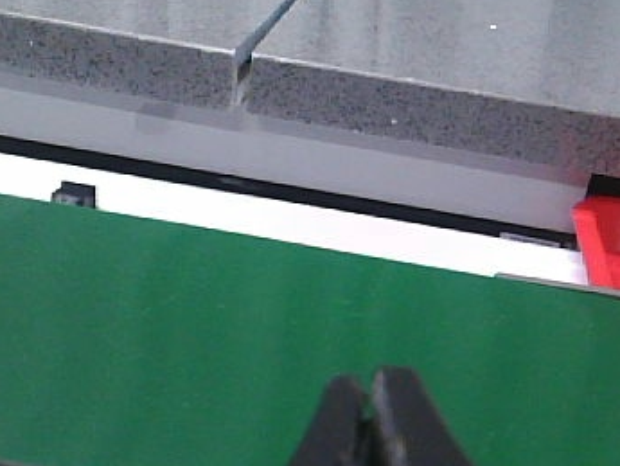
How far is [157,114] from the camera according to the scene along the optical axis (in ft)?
1.83

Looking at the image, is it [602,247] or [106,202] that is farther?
[106,202]

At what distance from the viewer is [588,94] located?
20.31 inches

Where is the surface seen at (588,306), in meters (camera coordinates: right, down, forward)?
(0.113, 0.030, 0.352)

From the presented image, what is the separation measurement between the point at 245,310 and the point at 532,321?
111mm

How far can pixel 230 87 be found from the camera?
524mm

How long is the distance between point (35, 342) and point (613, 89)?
15.07 inches

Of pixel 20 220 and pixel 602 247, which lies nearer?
pixel 20 220

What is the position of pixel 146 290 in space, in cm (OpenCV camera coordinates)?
(-6.1, 2.1, 33.4)

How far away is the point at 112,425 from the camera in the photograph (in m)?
0.27

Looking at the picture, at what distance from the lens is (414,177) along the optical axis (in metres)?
0.55

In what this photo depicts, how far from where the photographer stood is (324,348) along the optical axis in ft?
1.03

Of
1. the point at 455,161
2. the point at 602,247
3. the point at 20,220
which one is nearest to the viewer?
the point at 20,220

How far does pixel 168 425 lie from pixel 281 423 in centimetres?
3.4

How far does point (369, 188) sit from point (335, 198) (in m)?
0.02

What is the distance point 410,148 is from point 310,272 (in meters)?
0.20

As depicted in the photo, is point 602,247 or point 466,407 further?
point 602,247

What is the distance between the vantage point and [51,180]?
549 millimetres

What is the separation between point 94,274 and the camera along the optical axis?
0.34 m

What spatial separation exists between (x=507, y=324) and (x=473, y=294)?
2.2 centimetres

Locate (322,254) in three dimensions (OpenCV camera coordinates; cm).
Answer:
(0.5, 0.9, 36.8)

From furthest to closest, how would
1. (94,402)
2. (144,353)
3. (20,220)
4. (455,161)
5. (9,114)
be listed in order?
(9,114), (455,161), (20,220), (144,353), (94,402)

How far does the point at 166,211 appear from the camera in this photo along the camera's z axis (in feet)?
1.74
